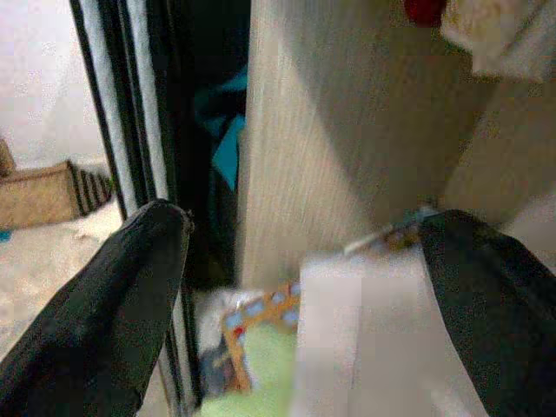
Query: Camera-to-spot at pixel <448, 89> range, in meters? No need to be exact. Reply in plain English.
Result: Depth: 0.44 meters.
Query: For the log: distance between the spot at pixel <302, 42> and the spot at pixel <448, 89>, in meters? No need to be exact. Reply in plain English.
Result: Estimated: 0.22 meters.
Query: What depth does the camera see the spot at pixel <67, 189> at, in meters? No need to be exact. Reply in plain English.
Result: The spot at pixel <67, 189> sits about 1.01 meters away.
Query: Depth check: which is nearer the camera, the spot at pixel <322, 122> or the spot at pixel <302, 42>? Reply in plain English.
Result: the spot at pixel <302, 42>
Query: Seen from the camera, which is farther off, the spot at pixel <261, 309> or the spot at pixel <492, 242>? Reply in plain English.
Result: The spot at pixel <261, 309> is the farther one.
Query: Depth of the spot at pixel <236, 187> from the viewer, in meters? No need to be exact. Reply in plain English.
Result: 0.46 meters.
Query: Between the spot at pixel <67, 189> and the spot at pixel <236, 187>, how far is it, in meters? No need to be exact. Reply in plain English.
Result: Looks like 0.78 meters.
